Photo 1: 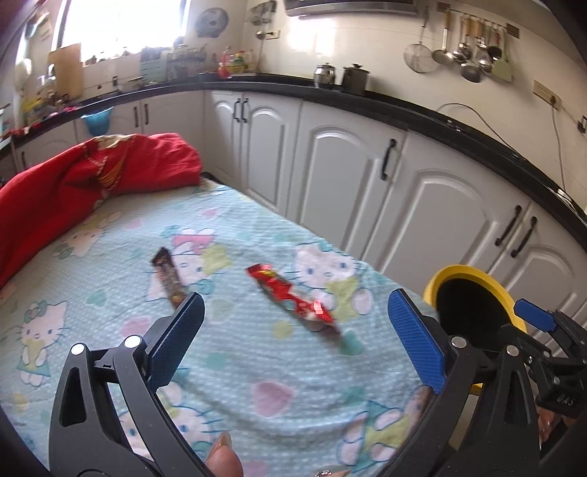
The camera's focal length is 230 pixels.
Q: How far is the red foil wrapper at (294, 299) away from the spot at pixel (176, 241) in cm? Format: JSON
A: {"estimate_cm": 15.9}
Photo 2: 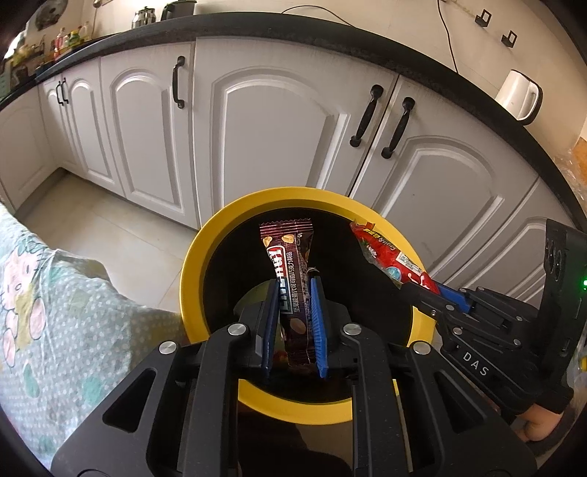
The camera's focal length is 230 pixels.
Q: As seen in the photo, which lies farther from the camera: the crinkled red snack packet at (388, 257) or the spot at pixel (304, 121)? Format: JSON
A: {"estimate": "spot at pixel (304, 121)"}
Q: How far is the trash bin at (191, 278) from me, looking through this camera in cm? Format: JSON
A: {"estimate_cm": 18.8}
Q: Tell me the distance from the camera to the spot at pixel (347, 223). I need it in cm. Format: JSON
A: {"estimate_cm": 30.3}
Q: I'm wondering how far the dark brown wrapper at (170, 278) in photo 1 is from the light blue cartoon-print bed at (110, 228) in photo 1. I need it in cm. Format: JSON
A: {"estimate_cm": 16.3}
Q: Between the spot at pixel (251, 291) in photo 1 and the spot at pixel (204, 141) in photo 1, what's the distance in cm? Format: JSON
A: {"estimate_cm": 139.9}
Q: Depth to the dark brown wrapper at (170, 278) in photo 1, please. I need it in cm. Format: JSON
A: {"estimate_cm": 20.1}
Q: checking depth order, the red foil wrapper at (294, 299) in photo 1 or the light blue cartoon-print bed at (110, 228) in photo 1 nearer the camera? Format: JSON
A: {"estimate": "red foil wrapper"}
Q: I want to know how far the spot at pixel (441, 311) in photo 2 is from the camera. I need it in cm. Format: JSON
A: {"estimate_cm": 12.8}
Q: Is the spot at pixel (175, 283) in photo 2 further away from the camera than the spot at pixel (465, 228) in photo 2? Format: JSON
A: {"estimate": true}
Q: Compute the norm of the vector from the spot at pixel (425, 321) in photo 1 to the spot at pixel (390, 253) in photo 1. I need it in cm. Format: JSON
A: {"estimate_cm": 66.9}
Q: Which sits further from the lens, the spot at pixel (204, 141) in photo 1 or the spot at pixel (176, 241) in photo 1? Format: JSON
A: {"estimate": "spot at pixel (204, 141) in photo 1"}
